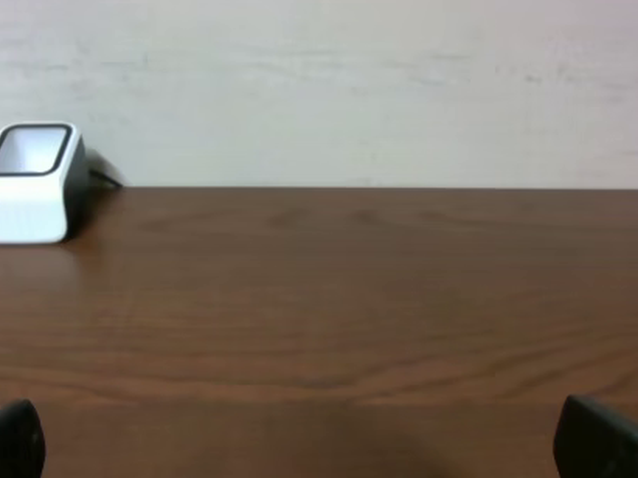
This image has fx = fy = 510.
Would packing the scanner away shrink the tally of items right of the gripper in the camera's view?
No.

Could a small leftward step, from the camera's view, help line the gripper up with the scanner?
Yes.

